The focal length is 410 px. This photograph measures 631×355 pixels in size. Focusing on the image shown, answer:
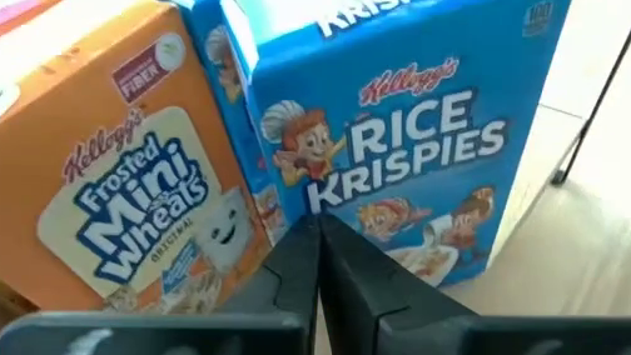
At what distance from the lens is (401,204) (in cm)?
12.3

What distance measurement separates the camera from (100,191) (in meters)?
0.101

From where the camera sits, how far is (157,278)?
127 mm

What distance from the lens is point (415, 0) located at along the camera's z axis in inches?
3.44

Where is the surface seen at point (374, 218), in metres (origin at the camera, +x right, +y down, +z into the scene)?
(0.018, 0.012, 0.124)

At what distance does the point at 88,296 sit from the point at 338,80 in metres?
0.090

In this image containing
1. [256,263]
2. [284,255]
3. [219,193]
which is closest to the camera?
[284,255]

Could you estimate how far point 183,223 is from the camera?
12.9cm

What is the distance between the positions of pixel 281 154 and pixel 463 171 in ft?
0.187

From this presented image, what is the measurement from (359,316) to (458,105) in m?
0.062

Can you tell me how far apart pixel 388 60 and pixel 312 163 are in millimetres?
31

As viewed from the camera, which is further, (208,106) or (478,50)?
(208,106)

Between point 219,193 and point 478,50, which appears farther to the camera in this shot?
point 219,193

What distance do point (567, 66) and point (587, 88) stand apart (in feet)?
0.095

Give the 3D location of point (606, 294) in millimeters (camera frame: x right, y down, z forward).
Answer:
(140, 56, 207)

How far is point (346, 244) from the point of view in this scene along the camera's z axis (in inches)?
3.39

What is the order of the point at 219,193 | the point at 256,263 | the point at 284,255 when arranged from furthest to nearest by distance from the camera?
the point at 256,263 → the point at 219,193 → the point at 284,255

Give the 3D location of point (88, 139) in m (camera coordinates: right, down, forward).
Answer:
(-0.055, -0.009, 0.093)

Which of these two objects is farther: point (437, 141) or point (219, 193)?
point (219, 193)

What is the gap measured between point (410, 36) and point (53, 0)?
0.364 ft

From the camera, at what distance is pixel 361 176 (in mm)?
111

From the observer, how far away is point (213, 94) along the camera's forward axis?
4.81 inches

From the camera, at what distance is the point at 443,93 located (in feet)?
0.330
